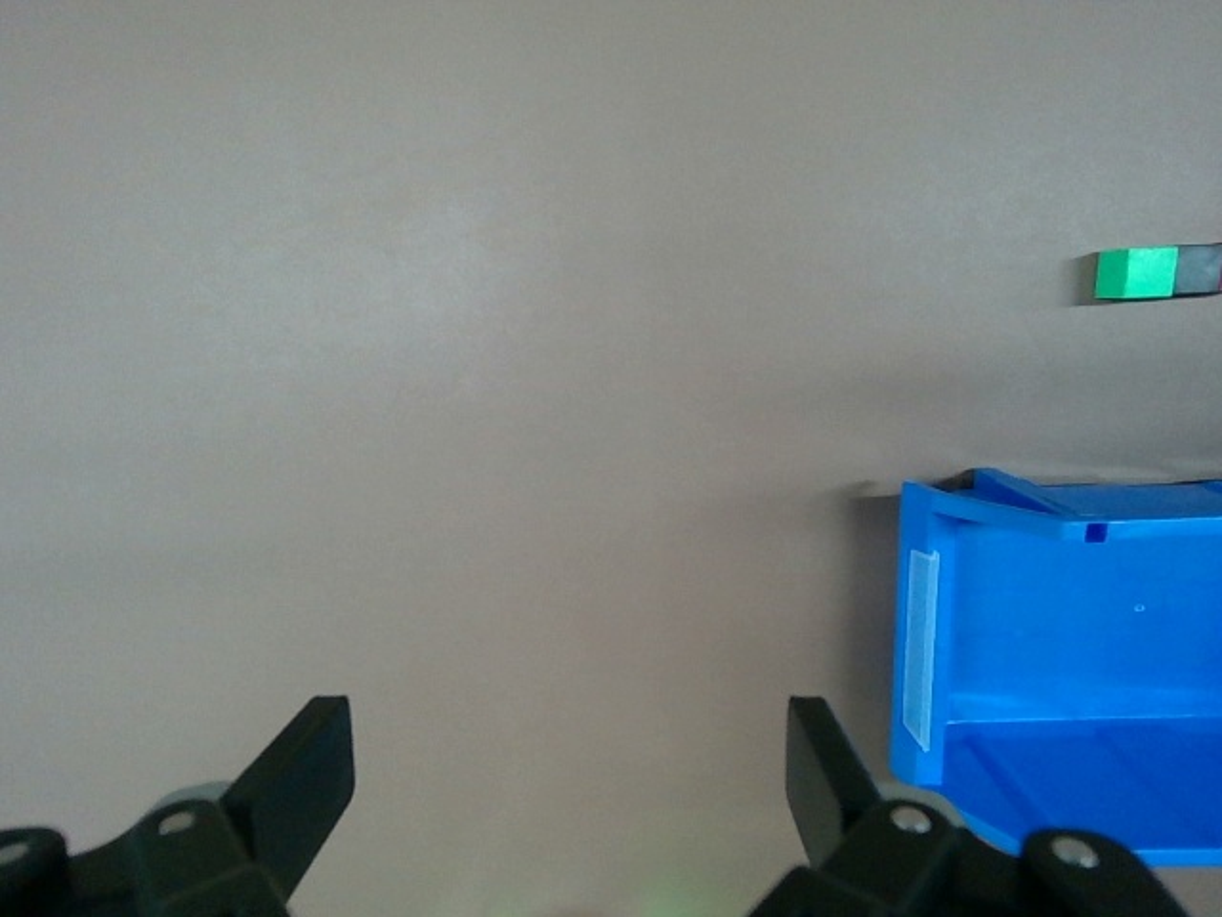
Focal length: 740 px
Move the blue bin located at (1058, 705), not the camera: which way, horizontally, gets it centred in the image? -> left
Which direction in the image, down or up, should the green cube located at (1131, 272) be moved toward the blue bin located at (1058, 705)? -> down
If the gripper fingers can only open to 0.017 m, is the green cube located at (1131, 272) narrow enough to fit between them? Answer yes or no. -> no
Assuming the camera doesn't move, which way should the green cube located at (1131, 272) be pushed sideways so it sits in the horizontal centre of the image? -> left
